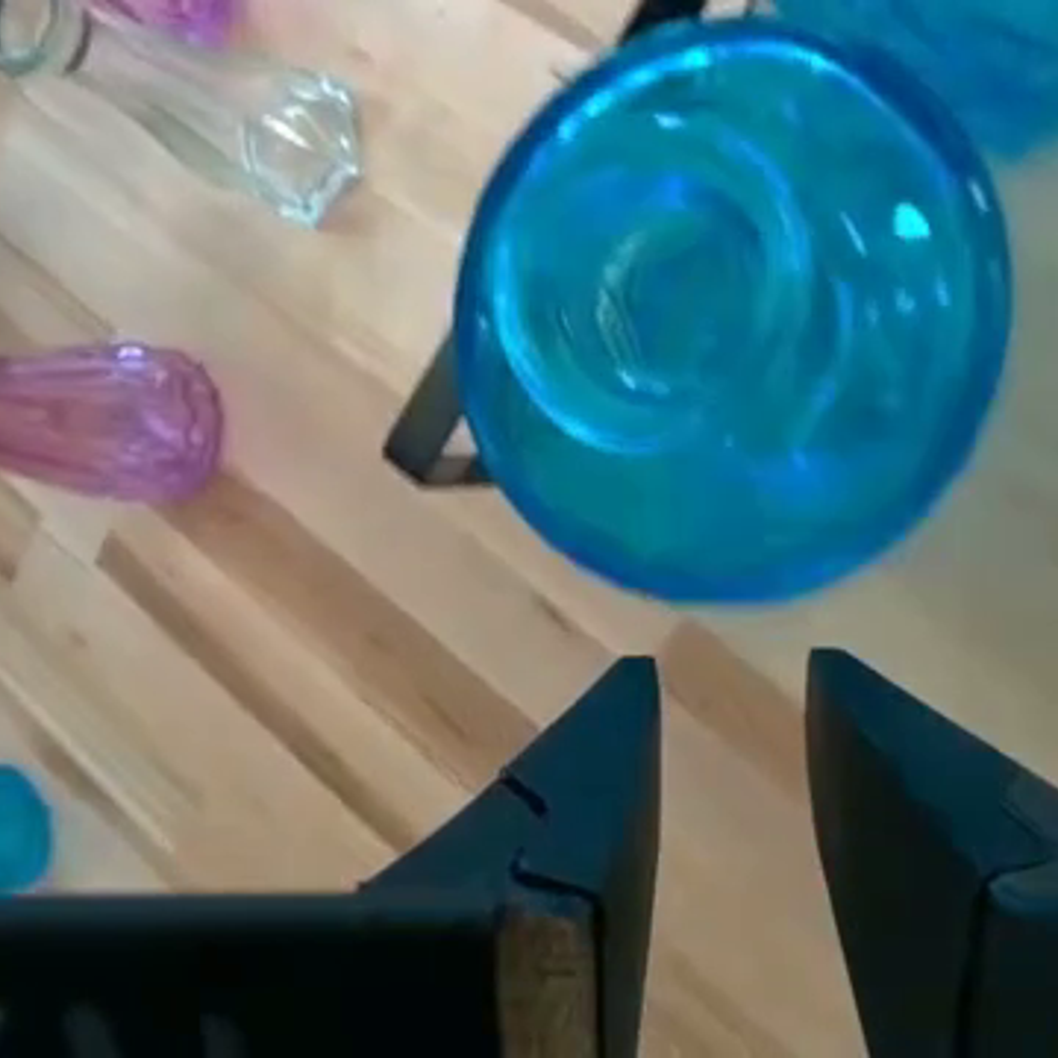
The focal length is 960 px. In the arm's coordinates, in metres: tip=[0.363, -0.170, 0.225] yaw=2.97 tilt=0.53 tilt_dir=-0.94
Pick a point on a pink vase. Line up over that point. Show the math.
Pink vase: pixel (83, 415)
Where the gripper would land: (861, 623)
Offset right in the picture ≈ -0.316 m
Offset up in the picture ≈ 0.062 m
Picture right, in the arm's axes = (cos(yaw), sin(yaw)) = (cos(2.97), sin(2.97)) = (-0.985, 0.171)
Picture up, in the arm's axes = (-sin(yaw), cos(yaw)) = (-0.171, -0.985)
Move = offset right * picture right + offset up * picture up = -0.316 * (-0.985, 0.171) + 0.062 * (-0.171, -0.985) = (0.301, -0.115) m
New position = tip + move = (0.363, -0.170) + (0.301, -0.115) = (0.664, -0.285) m
Distance to move = sqrt(0.301^2 + (-0.115)^2) = 0.322 m
Lined up already (within 0.02 m)? 0.322 >= 0.02, so no
